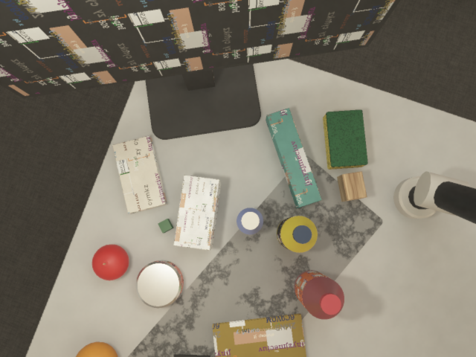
The depth of point 195,111 is eighty-three centimetres.
In the depth comparison of point 306,228 and the cube @ 165,225, the closer one is point 306,228.
The estimated depth of the sponge @ 345,139 from the camera is eighty centimetres.
In camera coordinates, the bottle @ 297,233 has a depth of sixty-eight centimetres.
Measured from the camera, point 65,229 is one hundred forty-seven centimetres away.
The depth of point 138,244 is eighty-one centimetres.
